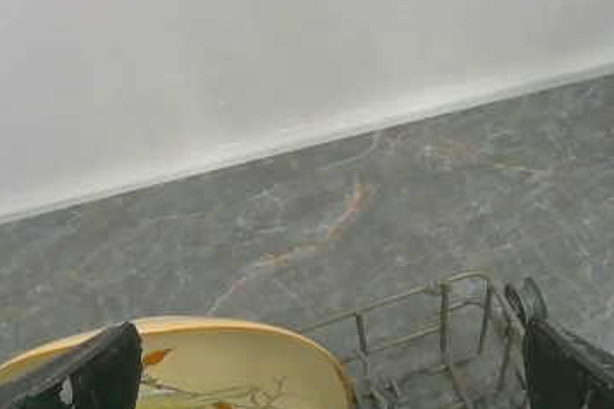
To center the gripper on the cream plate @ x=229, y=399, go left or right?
The side of the gripper that the cream plate @ x=229, y=399 is on is the left.

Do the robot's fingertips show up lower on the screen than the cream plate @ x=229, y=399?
No.

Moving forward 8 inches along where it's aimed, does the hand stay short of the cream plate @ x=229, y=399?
No

